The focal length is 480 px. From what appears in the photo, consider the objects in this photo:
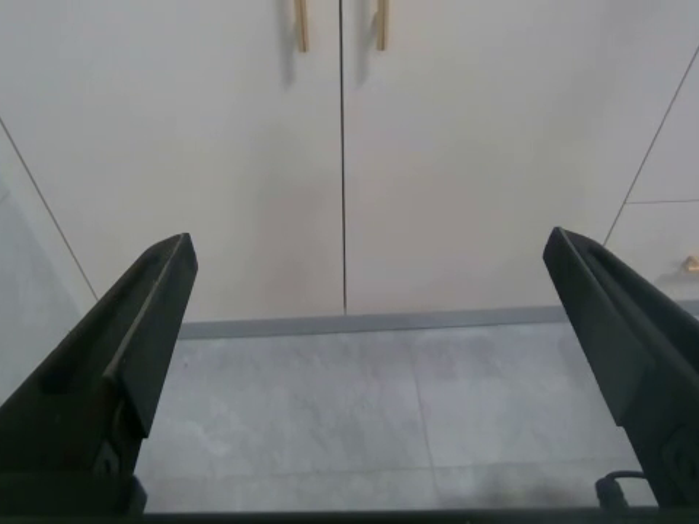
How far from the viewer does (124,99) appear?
0.510m

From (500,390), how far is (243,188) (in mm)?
568

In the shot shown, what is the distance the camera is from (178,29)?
467mm

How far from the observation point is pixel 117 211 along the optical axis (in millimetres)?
613

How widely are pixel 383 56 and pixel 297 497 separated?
626 mm

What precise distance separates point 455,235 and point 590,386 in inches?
15.93

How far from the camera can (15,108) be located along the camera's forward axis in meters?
0.502

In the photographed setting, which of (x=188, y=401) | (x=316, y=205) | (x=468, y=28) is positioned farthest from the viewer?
(x=188, y=401)

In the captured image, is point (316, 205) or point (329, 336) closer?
point (316, 205)

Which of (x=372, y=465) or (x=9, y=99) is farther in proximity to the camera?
(x=372, y=465)

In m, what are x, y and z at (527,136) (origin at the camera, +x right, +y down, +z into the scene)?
(0.222, -0.157, 0.592)

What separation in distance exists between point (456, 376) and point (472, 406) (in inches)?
2.50

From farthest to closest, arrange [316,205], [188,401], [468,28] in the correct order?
[188,401]
[316,205]
[468,28]

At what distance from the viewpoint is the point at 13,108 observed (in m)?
0.502

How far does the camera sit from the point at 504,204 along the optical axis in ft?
2.192

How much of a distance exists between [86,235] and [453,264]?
53.5 centimetres

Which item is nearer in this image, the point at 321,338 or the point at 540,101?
the point at 540,101

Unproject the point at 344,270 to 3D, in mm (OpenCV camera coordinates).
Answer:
(-8, 12, 736)

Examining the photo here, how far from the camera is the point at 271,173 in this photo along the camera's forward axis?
1.958 feet

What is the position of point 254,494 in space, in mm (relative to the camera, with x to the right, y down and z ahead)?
(-146, 357, 713)

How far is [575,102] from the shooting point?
1.856ft

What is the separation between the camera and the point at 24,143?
0.530m

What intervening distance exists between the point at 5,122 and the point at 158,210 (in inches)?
7.43
